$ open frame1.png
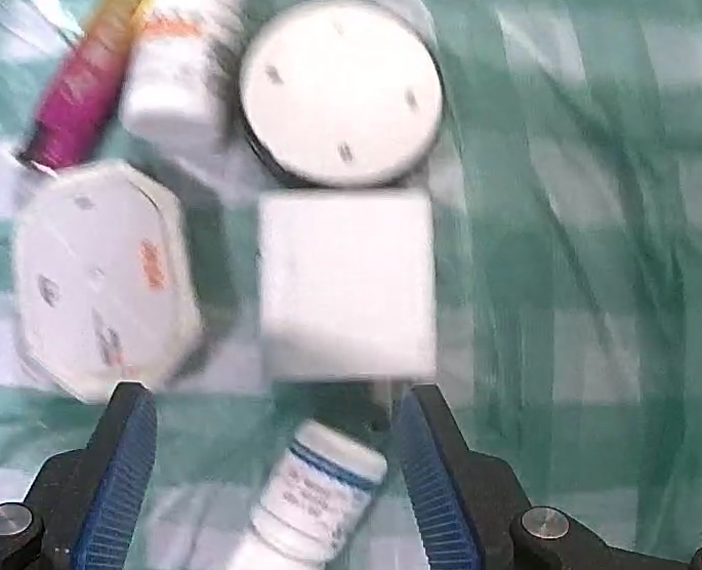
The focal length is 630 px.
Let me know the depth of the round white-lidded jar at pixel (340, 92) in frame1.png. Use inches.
6.7
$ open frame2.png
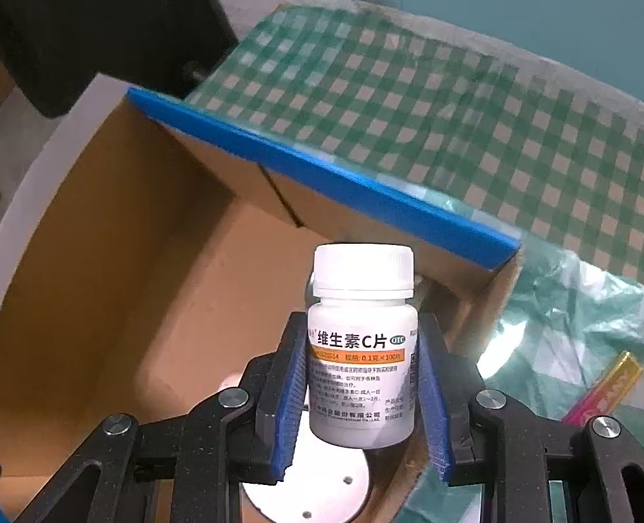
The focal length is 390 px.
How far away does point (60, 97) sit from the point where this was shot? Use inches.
31.6
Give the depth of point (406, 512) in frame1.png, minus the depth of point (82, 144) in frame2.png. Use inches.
-6.6
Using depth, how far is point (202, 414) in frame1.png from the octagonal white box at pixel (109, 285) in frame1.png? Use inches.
1.9
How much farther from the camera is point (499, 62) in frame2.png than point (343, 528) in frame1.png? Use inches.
18.0
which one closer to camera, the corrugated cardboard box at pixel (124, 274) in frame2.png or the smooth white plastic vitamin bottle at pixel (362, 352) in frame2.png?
smooth white plastic vitamin bottle
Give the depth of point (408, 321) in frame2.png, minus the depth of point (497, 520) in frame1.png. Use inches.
1.0
